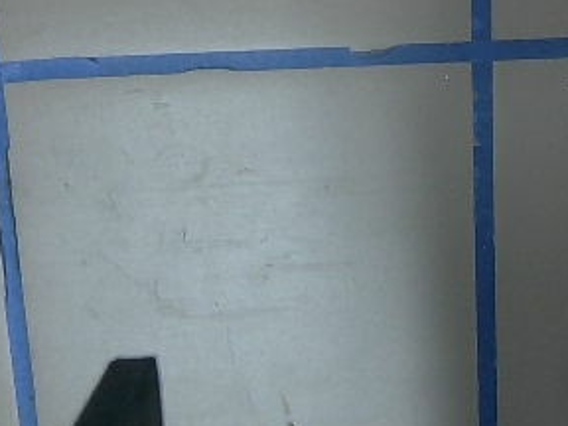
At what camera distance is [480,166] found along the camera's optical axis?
0.446 metres

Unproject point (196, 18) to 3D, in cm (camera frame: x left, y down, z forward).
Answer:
(4.2, -9.3, 44.3)

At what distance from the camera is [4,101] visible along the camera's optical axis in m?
0.462

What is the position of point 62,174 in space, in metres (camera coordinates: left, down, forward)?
(0.109, -0.020, 0.469)

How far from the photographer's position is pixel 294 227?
46.4cm

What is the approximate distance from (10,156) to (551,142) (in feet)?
0.872

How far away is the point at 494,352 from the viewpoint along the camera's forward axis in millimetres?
470

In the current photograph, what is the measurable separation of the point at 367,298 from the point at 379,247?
28 millimetres

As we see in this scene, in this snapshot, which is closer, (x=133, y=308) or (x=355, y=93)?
(x=355, y=93)

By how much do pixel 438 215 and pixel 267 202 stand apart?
0.085m

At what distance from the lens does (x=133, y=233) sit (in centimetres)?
47.3

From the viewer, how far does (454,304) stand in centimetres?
46.5

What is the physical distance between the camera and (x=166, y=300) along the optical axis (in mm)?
480

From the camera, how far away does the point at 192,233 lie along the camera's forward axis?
470 mm

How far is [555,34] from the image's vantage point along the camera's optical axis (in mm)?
427

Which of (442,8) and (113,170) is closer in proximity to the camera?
(442,8)

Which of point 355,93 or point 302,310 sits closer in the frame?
point 355,93

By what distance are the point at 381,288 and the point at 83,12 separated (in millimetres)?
199

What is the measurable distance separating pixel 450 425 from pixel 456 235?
0.334ft

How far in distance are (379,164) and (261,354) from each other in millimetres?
116

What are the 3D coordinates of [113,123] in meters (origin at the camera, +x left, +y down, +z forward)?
(0.083, -0.044, 0.460)
